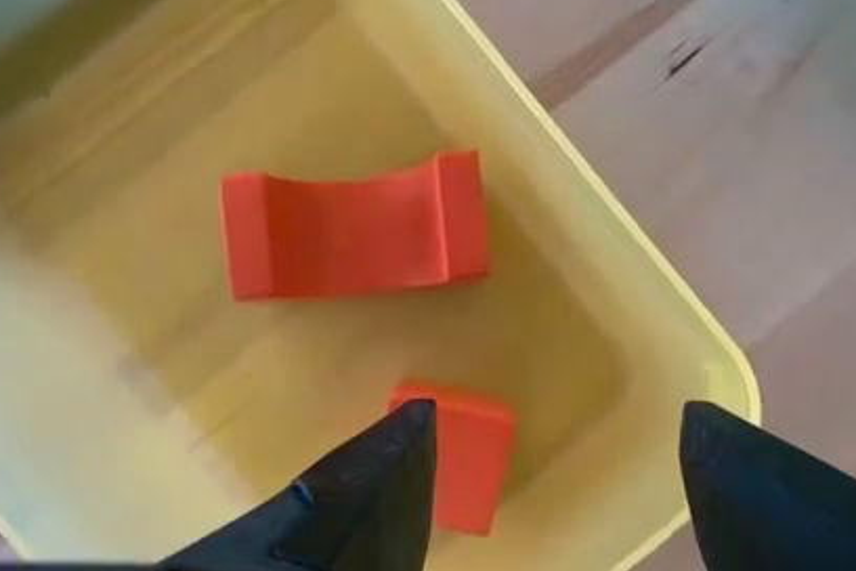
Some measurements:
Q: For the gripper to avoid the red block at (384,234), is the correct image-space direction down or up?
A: down
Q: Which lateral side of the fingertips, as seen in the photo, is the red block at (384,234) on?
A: left
